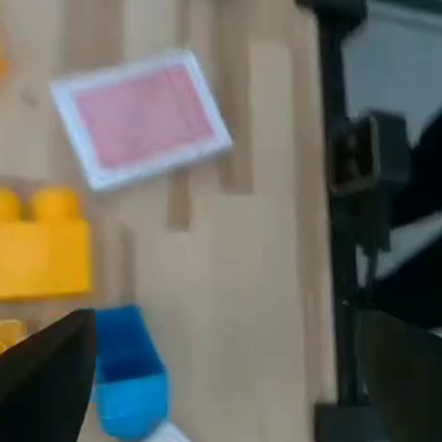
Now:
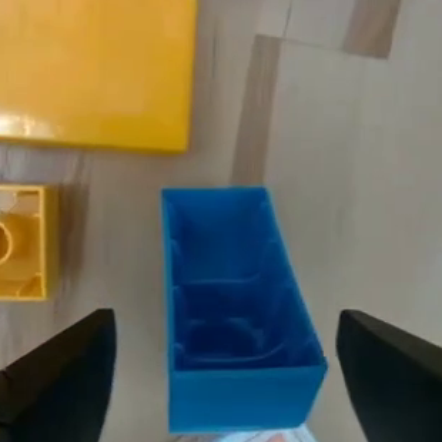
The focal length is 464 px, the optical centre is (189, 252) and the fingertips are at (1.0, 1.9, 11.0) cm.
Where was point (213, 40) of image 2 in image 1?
[100, 232]
